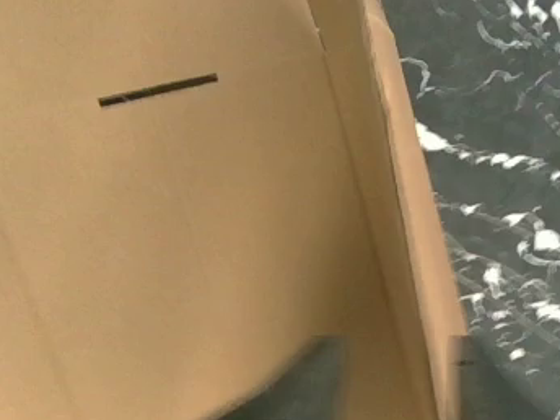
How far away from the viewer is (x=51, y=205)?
15.25 inches

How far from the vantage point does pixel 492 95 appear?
457mm

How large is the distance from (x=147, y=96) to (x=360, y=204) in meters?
0.129

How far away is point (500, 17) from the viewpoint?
1.513 feet

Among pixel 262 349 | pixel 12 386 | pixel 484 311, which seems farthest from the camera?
pixel 484 311

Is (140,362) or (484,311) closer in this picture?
(140,362)

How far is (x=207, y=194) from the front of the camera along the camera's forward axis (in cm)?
40.1

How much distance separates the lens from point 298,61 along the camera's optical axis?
0.401 m

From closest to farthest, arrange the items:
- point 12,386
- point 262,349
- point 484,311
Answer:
1. point 12,386
2. point 262,349
3. point 484,311

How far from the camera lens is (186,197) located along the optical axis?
39.9 cm

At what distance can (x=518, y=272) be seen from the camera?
453 millimetres

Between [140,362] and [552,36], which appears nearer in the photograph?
[140,362]

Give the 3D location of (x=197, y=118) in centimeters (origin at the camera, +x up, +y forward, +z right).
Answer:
(4.8, 39.5, -4.1)

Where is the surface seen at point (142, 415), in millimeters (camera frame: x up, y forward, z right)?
(-111, 395, -72)

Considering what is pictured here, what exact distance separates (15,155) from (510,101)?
294 mm

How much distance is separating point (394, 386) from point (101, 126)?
222 millimetres

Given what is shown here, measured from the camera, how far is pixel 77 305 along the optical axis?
38.9 centimetres

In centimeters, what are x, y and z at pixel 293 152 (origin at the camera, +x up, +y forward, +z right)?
(3.2, 40.6, 1.0)

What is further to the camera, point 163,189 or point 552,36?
point 552,36

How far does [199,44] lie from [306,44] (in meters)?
0.057

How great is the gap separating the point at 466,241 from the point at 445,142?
0.215 feet

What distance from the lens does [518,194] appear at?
17.96 inches

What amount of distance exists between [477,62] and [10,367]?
0.323 m
